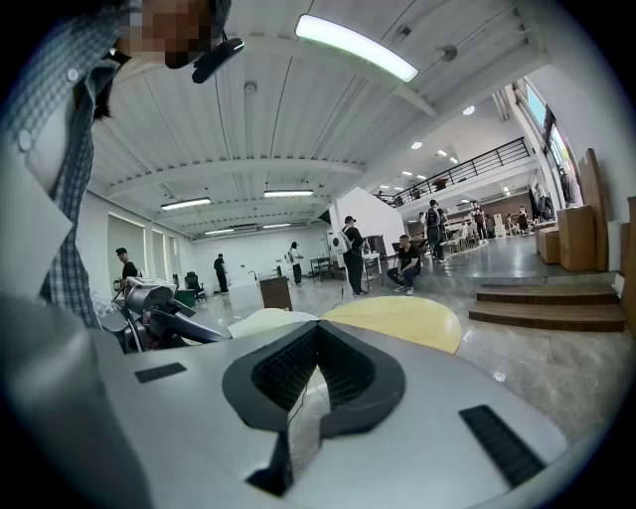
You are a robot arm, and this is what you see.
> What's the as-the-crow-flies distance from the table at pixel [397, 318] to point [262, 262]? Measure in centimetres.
Around 519.6 cm, point to point.
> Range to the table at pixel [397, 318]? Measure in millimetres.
About 520 mm from the camera.
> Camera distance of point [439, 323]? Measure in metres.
It's roughly 0.397 m from the lens.
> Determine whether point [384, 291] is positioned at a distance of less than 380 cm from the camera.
Yes.
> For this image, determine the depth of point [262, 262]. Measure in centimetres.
Maybe 517.6 cm.
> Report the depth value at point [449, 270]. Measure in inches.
Approximately 83.6 in.
